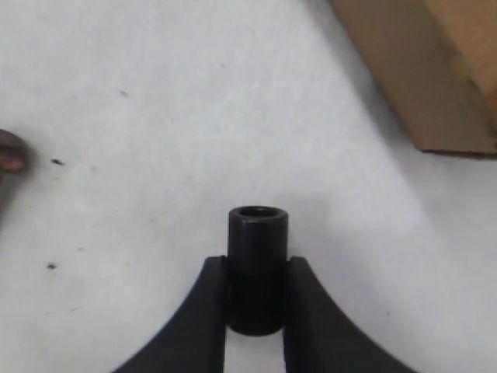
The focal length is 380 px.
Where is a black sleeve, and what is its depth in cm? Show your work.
Pixel: (256, 249)
Opposite edges: (255, 335), (258, 206)
Size in pixels = sqrt((258 - 255)^2 + (335 - 206)^2) = 129 px
Actual size: about 3.7 cm
Distance = focal length * actual size / size in pixels = 380 * 3.7 / 129 = 10.9 cm
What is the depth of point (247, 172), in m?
0.15
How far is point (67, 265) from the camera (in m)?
0.16
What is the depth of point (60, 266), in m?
0.16
